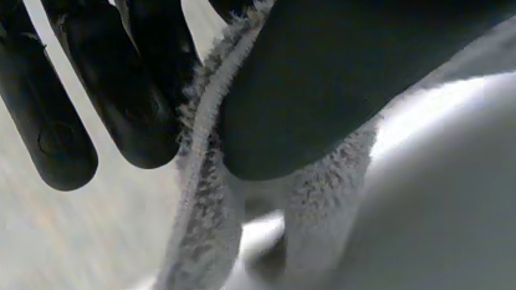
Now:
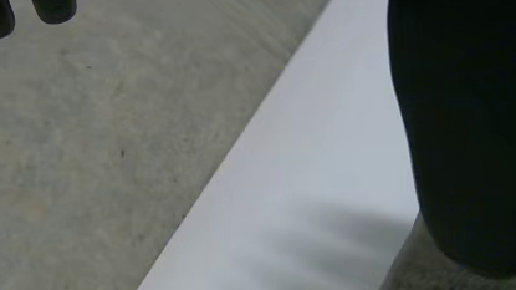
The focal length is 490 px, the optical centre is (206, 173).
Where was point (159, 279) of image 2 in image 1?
out of view
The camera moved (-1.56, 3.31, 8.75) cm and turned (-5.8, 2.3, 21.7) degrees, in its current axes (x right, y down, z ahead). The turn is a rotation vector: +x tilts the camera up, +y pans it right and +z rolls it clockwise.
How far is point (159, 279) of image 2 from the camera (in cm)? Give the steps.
In image 1: out of view, so can't triangulate
Estimated depth ≈ 50.3 cm
